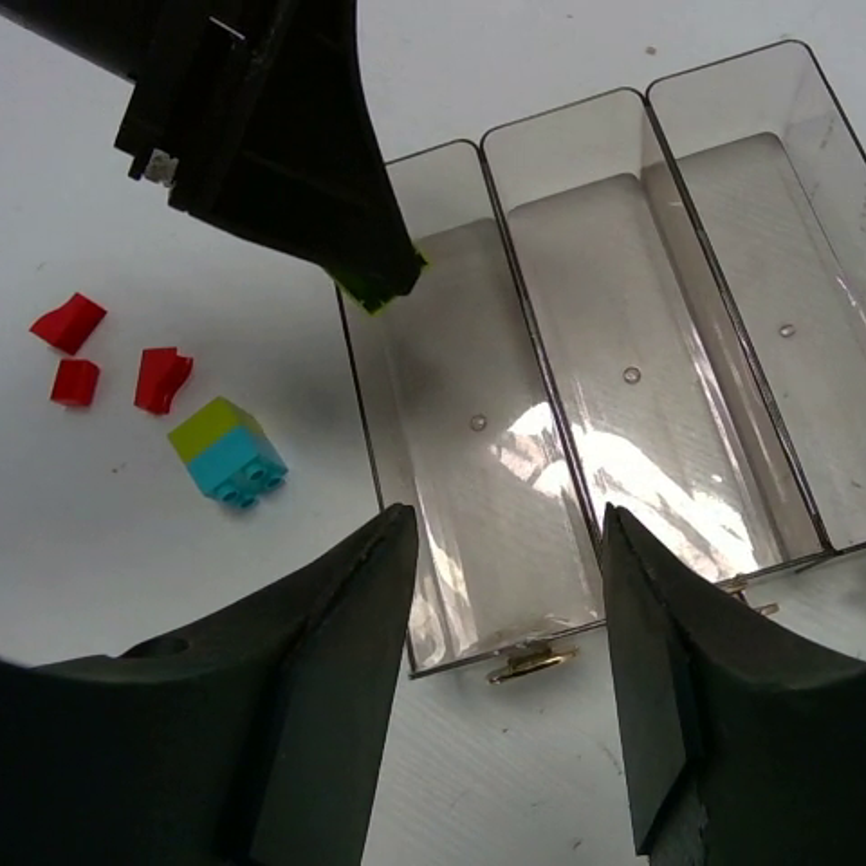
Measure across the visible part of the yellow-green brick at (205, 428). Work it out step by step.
True size ≈ 3.8 cm
Edges: (169, 441), (250, 414)
Apparent size = sqrt((250 - 169)^2 + (441 - 414)^2) = 85 px
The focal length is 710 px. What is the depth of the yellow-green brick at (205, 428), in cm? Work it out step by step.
Depth = focal length * true size / apparent size = 710 * 3.8 / 85 = 31.7 cm
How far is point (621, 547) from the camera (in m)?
0.123
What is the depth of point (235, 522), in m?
0.352
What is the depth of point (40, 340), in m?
0.398
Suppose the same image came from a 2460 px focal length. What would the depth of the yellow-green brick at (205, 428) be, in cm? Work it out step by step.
Depth = focal length * true size / apparent size = 2460 * 3.8 / 85 = 110.0 cm
